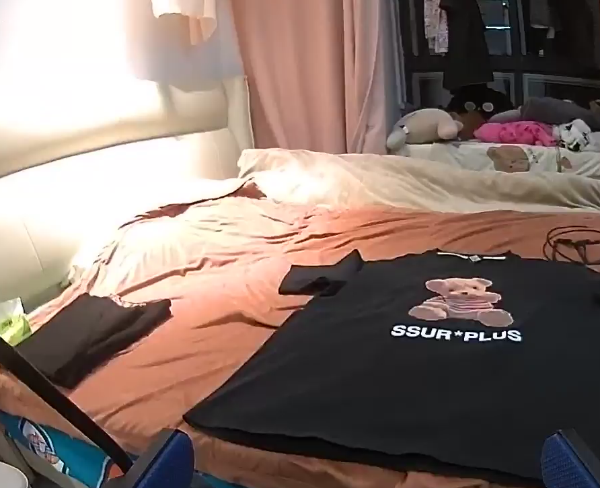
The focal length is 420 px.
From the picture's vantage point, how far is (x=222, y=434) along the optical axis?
0.35 metres

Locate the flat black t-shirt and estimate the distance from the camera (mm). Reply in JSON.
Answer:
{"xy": [441, 377], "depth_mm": 390}

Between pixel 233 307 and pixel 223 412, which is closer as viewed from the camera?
pixel 223 412

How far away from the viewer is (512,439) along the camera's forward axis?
0.29 meters

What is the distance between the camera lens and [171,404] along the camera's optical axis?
40.2 centimetres

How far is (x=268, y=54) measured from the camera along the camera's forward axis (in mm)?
1588

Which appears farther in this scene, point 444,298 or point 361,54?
point 361,54

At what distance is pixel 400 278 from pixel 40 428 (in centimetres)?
62.6

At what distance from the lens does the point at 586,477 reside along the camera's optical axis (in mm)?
69

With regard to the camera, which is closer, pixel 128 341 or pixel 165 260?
pixel 128 341

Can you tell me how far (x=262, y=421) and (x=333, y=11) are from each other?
4.663 ft

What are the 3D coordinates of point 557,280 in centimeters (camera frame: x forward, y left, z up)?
(60.5, -41.7, -4.8)

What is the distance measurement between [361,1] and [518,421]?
4.432ft

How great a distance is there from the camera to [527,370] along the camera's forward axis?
0.38 meters

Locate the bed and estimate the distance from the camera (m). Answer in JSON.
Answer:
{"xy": [253, 342], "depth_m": 0.513}

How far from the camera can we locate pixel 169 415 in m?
0.38

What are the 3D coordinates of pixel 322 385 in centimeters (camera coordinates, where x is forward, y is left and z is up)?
(40.2, -2.0, -13.7)

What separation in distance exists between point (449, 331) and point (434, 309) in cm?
7.0

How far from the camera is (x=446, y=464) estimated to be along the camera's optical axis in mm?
284
